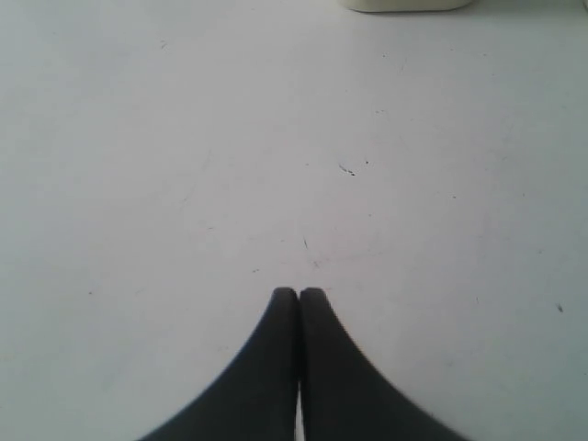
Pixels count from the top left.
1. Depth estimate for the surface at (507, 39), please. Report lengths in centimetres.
43.4 centimetres.
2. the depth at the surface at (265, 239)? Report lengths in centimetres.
29.2 centimetres.
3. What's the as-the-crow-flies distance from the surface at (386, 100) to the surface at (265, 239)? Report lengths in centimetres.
17.1 centimetres.
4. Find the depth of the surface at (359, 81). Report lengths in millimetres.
400 millimetres.
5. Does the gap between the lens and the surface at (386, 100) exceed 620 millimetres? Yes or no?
No.
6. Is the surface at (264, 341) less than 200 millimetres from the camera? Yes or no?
Yes.
